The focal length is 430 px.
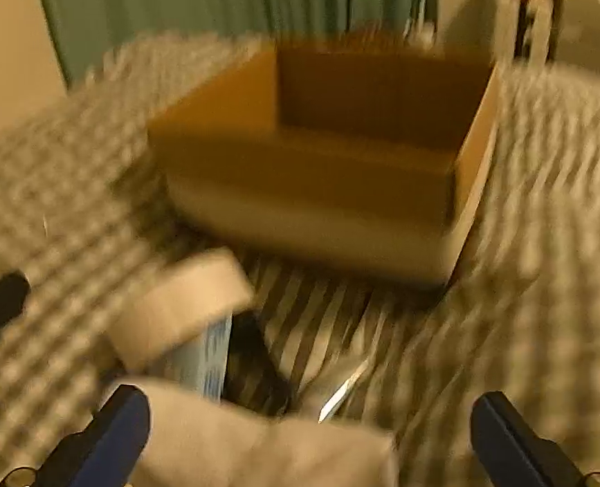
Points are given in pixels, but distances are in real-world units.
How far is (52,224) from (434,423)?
27.6cm

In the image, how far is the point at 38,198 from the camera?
0.933ft

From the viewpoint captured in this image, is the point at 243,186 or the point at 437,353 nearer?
the point at 437,353

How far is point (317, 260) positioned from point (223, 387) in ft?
0.343

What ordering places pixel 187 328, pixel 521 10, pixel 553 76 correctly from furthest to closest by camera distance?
pixel 521 10 > pixel 553 76 > pixel 187 328

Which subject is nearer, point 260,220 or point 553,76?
point 260,220

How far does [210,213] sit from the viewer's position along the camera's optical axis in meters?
0.294

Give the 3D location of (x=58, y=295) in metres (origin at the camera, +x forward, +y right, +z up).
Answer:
(0.236, -0.151, -0.030)

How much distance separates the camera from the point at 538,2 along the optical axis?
4.559 ft

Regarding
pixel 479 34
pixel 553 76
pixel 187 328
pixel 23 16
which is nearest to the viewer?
pixel 187 328

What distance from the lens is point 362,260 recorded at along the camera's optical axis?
254 mm

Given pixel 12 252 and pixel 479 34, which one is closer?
pixel 12 252

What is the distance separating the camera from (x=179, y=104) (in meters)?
0.304

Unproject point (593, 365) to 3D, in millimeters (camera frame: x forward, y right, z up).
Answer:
(122, 105, -42)

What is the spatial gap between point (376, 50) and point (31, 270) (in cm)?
32.1

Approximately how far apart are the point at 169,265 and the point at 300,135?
0.204 meters

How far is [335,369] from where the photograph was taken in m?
0.239

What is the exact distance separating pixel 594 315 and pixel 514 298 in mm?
55

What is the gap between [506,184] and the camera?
0.320 meters

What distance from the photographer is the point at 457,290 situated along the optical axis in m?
0.243

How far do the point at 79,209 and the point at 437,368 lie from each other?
27.4 centimetres

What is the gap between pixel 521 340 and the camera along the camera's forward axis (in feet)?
0.522

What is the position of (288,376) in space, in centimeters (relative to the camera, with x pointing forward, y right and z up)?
(25.4, -0.7, -8.1)
